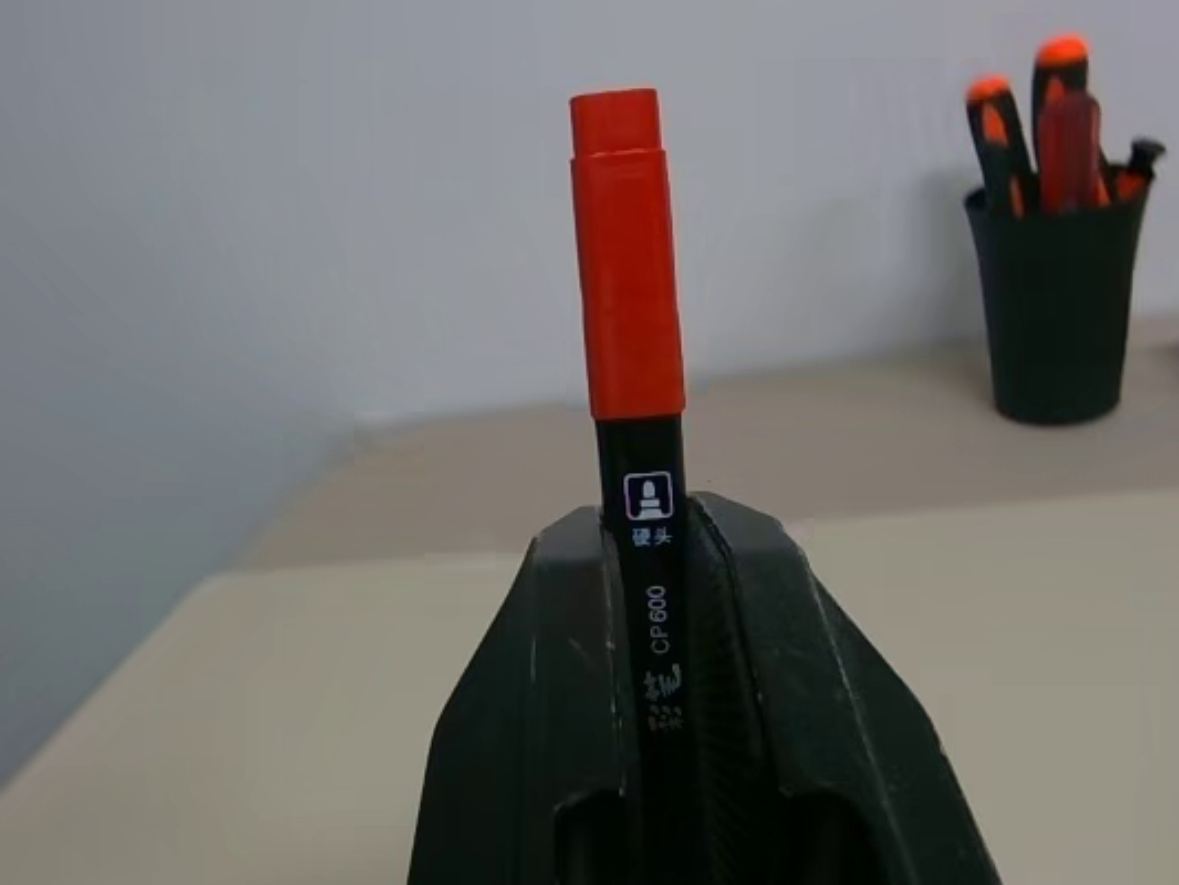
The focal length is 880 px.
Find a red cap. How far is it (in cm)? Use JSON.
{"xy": [618, 169], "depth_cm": 9.3}
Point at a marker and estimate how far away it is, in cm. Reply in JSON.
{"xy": [992, 109], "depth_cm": 44.5}
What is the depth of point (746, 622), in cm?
7.1
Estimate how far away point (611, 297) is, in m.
0.09
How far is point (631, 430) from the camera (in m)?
0.09
